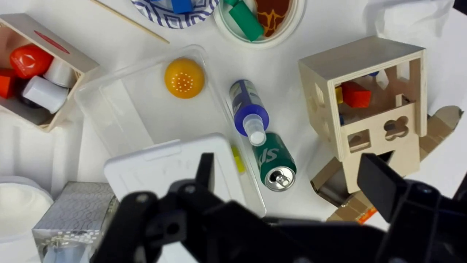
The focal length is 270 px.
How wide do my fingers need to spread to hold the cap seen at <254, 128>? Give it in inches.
0.9 in

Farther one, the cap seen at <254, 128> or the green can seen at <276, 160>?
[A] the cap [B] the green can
B

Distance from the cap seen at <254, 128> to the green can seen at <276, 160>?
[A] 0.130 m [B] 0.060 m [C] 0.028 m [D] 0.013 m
A

